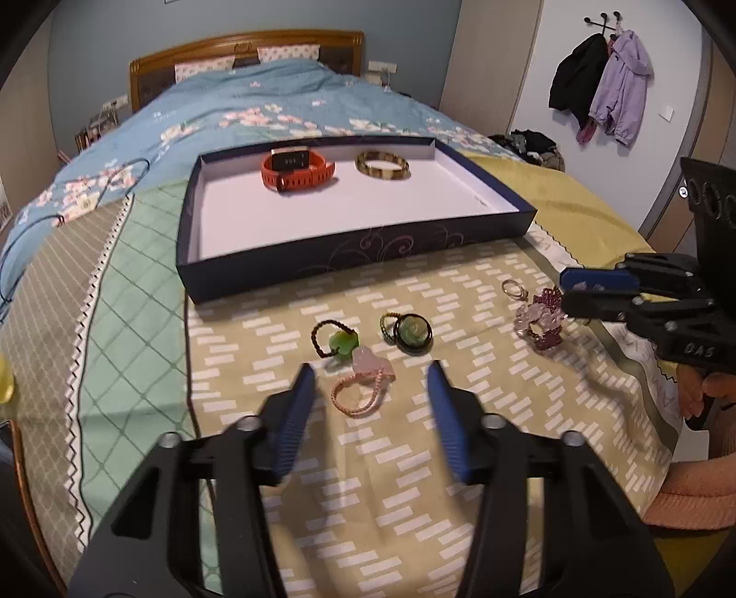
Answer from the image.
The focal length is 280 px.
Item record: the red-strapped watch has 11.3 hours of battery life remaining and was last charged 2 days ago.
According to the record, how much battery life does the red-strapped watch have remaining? The red-strapped watch has 11.3 hours of battery life remaining.
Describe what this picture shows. Gripper jaws reach over a patterned cloth holding small pieces of jewelry and a shallow open box with a watch and a bracelet in it, with a bed and hanging jackets in the background.
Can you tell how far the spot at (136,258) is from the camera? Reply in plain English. Seen from the camera, the spot at (136,258) lies at a depth of 165 mm.
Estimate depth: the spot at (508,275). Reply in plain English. The spot at (508,275) sits 207 mm from the camera.
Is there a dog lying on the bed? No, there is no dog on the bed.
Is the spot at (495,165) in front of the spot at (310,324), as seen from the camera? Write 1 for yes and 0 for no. 0
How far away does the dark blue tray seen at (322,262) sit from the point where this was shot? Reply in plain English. The image puts the dark blue tray seen at (322,262) at a depth of 171 mm.
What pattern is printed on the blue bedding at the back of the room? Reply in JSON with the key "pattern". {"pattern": "floral"}
